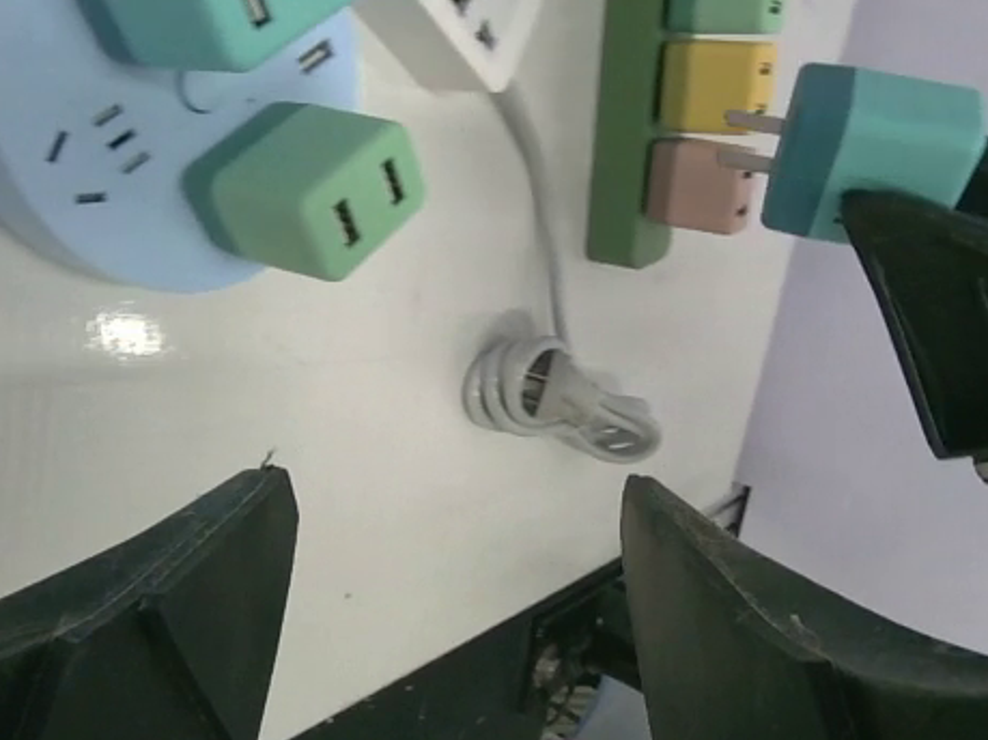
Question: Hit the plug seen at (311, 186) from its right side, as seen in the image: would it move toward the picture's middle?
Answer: No.

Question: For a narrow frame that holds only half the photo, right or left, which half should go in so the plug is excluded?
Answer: Right.

